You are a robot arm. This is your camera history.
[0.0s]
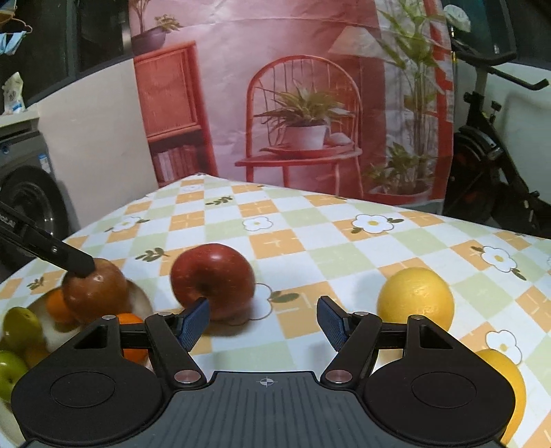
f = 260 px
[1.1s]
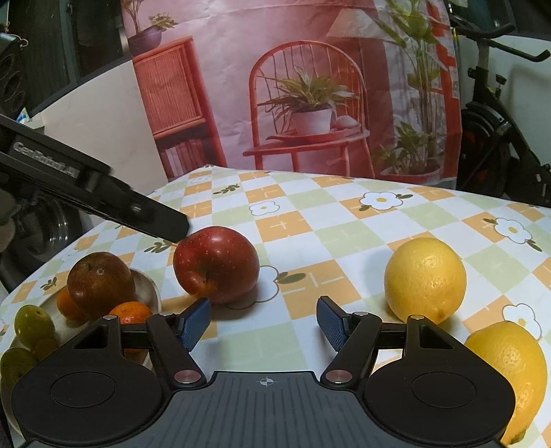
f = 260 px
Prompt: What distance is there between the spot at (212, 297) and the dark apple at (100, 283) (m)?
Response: 0.093 m.

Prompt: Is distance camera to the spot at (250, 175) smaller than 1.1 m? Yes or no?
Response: Yes.

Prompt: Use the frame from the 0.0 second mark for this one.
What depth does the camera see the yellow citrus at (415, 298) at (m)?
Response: 0.135 m.

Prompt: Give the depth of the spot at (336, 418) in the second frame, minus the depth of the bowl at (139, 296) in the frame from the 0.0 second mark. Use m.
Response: -0.159 m.

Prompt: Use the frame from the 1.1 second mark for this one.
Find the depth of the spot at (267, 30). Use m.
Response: 0.599 m.

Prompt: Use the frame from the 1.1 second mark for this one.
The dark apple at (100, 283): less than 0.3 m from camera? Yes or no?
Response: Yes.

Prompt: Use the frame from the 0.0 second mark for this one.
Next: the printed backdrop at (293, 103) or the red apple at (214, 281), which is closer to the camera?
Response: The red apple.

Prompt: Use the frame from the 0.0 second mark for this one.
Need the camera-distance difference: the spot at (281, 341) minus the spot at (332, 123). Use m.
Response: -0.612 m.

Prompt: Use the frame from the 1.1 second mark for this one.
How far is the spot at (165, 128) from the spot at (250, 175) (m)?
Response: 0.441 m.

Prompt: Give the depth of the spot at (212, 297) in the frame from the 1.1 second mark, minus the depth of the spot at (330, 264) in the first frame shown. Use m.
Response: -0.069 m.

